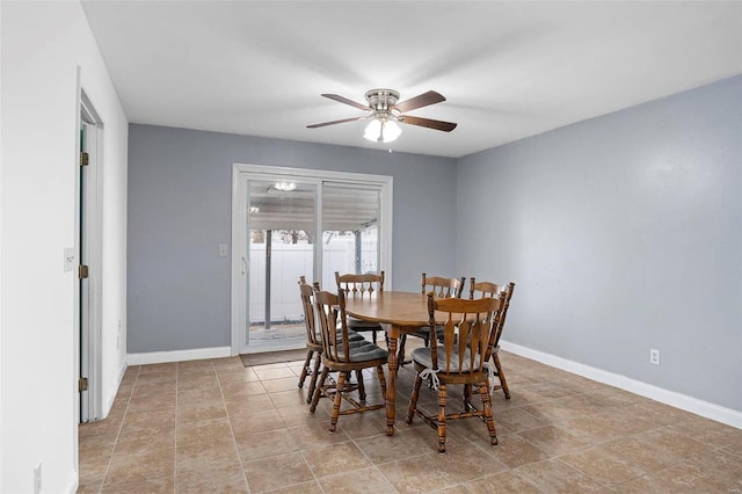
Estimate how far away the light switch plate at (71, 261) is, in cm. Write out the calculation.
Edge pixels: (70, 247), (70, 272)
Real size ~ 11.2 cm
Apparent size = 272 - 247 = 25 px
Focal length ~ 430 px
Depth = focal length * real size / apparent size = 430 * 11.2 / 25 = 192.6 cm
